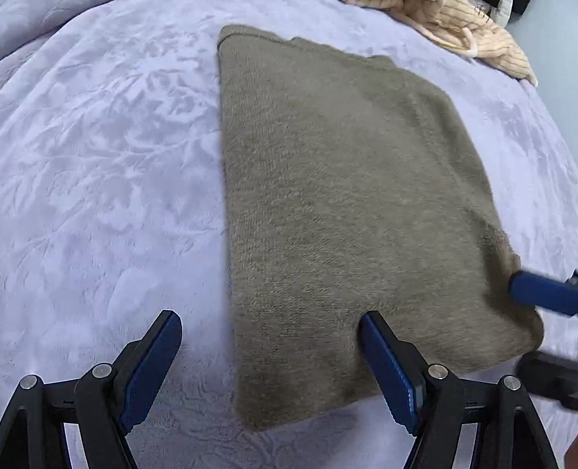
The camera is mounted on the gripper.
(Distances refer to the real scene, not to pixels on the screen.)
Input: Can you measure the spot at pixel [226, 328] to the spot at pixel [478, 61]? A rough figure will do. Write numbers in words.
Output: sixty-seven centimetres
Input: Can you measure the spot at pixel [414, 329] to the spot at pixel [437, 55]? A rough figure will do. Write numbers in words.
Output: thirty-seven centimetres
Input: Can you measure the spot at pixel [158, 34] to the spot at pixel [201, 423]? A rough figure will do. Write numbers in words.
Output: thirty-two centimetres
